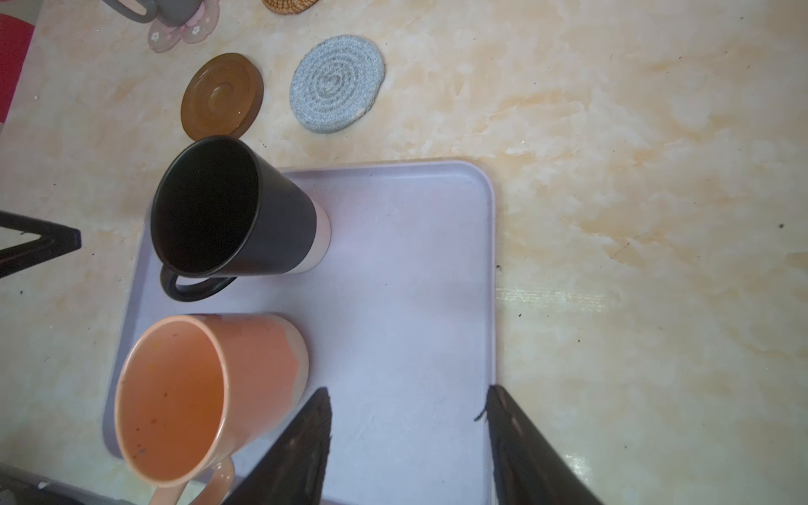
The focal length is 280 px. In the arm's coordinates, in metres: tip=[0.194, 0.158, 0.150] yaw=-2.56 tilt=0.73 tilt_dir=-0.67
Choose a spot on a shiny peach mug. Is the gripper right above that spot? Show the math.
Shiny peach mug: at (189, 354)
Going straight down, the gripper lands at: (452, 347)
Gap right in the picture ≈ -0.194 m
Gap up in the picture ≈ -0.003 m
Picture right, in the arm's axes = (cos(yaw), sin(yaw)) = (cos(-2.56), sin(-2.56)) = (-0.836, -0.549)
Picture up, in the arm's axes = (-sin(yaw), cos(yaw)) = (0.549, -0.836)
Move = gap right × picture right + gap up × picture up = -0.194 × (-0.836, -0.549) + (-0.003) × (0.549, -0.836) = (0.161, 0.109) m
New position = tip + move = (0.194, 0.158) + (0.161, 0.109) = (0.355, 0.267) m
Distance to move = √(0.161² + 0.109²) = 0.194 m
Lined up (within 0.02 m)? 0.194 ≥ 0.02, so no
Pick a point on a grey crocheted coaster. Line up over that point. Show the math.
Grey crocheted coaster: at (338, 78)
Going straight down, the gripper lands at: (452, 347)
Gap right in the picture ≈ -0.106 m
Gap up in the picture ≈ 0.249 m
Picture right, in the arm's axes = (cos(yaw), sin(yaw)) = (cos(-2.56), sin(-2.56)) = (-0.836, -0.549)
Picture up, in the arm's axes = (-sin(yaw), cos(yaw)) = (0.549, -0.836)
Move = gap right × picture right + gap up × picture up = -0.106 × (-0.836, -0.549) + 0.249 × (0.549, -0.836) = (0.225, -0.150) m
New position = tip + move = (0.194, 0.158) + (0.225, -0.150) = (0.419, 0.008) m
Distance to move = √(0.225² + (-0.150)²) = 0.270 m
Lined up to begin with (within 0.02 m)? 0.270 ≥ 0.02, so no
